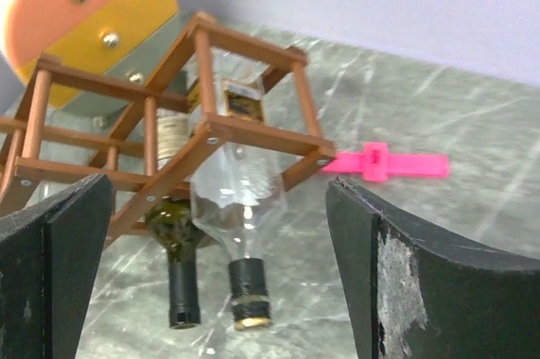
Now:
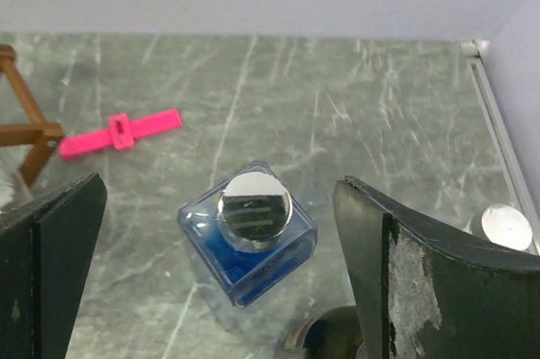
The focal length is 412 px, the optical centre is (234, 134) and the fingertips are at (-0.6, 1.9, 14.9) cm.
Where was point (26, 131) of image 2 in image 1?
[305, 143]
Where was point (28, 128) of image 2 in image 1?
[307, 140]
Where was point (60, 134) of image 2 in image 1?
[333, 156]
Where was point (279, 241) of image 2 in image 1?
out of view
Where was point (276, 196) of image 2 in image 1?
out of view
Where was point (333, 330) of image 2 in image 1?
out of view
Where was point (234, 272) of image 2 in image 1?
out of view
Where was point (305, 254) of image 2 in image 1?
out of view
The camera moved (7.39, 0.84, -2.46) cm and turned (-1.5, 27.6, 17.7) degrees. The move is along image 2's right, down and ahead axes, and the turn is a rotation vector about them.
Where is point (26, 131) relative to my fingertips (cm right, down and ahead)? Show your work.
Match in image 1: (305, 143)
Lens distortion: small
With the camera's turn undone = (305, 143) rotated by (1.5, -27.6, -17.7) degrees = (102, 141)
Parallax in x = 102 − 26 = 76 px
Pixels from centre = 102 − 234 = -132 px
Depth = (focal length × move right − pixels from centre × move ahead) / parallax = (412 × 7.39 − (-132) × (-2.46)) / 76 = (3044.68 − 324.72) / 76 = 2719.96 / 76 = 35.8 cm
Right of the camera ≈ -18.3 cm
Down from the camera ≈ -0.2 cm
From the fingertips = (right, down, depth) − fingertips = (-18.3, -0.2, 35.8) − (-0.6, 1.9, 14.9) = (-17.7, -2.1, 20.9) cm
Between the fingers? no
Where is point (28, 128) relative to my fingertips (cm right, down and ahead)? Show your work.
Match in image 1: (307, 140)
Lens distortion: small
With the camera's turn undone = (307, 140) rotated by (1.5, -27.6, -17.7) degrees = (104, 138)
Parallax in x = 104 − 28 = 76 px
Pixels from centre = 104 − 234 = -130 px
Depth = (focal length × move right − pixels from centre × move ahead) / parallax = (412 × 7.39 − (-130) × (-2.46)) / 76 = (3044.68 − 319.8) / 76 = 2724.88 / 76 = 35.9 cm
Right of the camera = (x − centre x) × depth / focal length = (28 − 234) × 35.9 / 412 = -17.9 cm
Down from the camera = (y − centre y) × depth / focal length = (128 − 134) × 35.9 / 412 = -0.5 cm
From the fingertips = (right, down, depth) − fingertips = (-17.9, -0.5, 35.9) − (-0.6, 1.9, 14.9) = (-17.3, -2.4, 21.0) cm
Between the fingers? no
